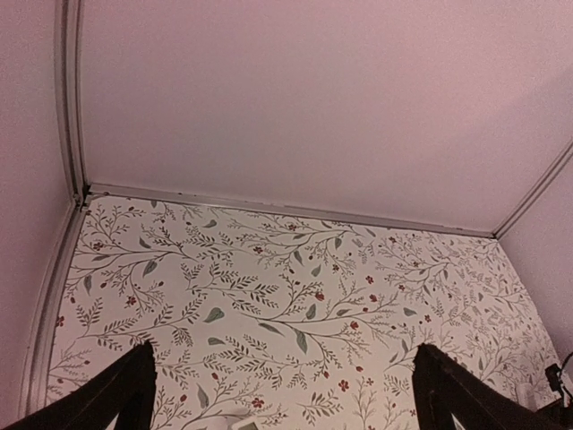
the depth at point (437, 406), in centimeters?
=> Maybe 7.6 centimeters.
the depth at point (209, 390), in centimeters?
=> Maybe 32.4 centimeters.
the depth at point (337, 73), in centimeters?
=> Maybe 43.0 centimeters.
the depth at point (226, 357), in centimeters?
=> Maybe 36.2 centimeters.
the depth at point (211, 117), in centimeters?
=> Maybe 45.2 centimeters.
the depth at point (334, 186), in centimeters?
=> Maybe 60.4 centimeters.
